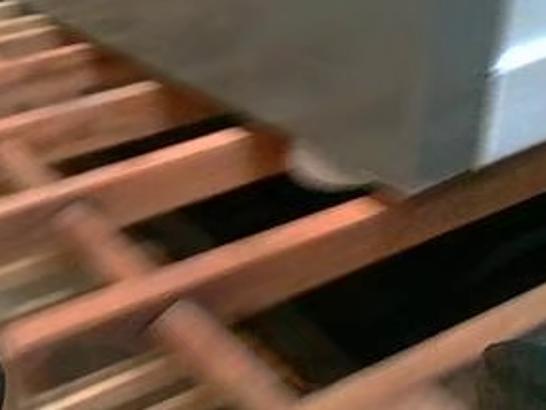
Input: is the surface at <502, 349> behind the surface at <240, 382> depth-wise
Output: no
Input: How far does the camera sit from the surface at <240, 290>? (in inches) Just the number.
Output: 6.5
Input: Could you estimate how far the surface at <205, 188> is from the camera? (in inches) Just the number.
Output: 8.4
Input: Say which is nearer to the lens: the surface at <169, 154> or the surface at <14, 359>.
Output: surface at <14, 359>
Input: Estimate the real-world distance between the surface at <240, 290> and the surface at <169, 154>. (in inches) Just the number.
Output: 2.2
